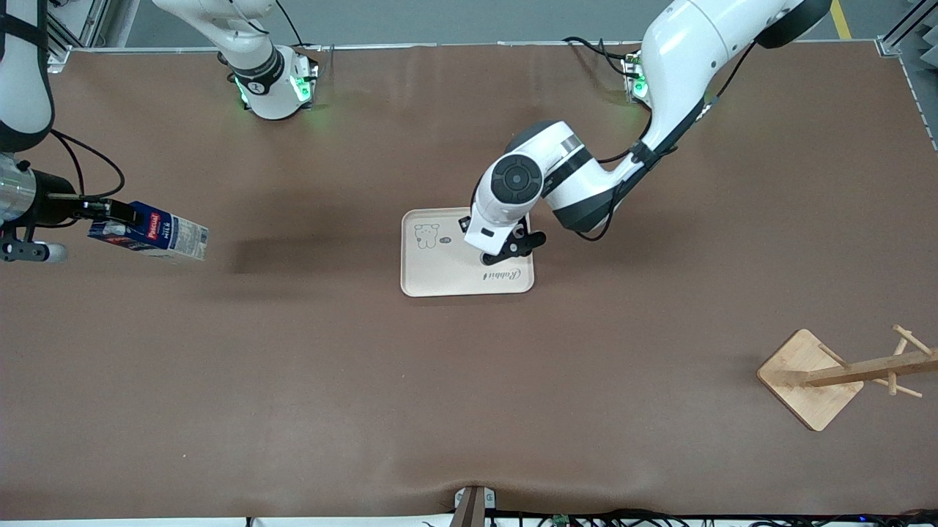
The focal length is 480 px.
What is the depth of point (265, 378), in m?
1.049
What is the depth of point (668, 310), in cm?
108.1
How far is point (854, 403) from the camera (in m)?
1.001
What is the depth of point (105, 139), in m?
1.278
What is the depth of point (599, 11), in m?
2.448
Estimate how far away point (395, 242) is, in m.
1.155
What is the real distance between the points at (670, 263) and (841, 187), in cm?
48.5
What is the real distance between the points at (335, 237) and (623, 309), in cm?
69.5
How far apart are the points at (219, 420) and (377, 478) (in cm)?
35.9
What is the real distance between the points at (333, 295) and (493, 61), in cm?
76.7
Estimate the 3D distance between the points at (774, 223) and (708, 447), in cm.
55.5
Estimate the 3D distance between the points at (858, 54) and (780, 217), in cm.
59.9
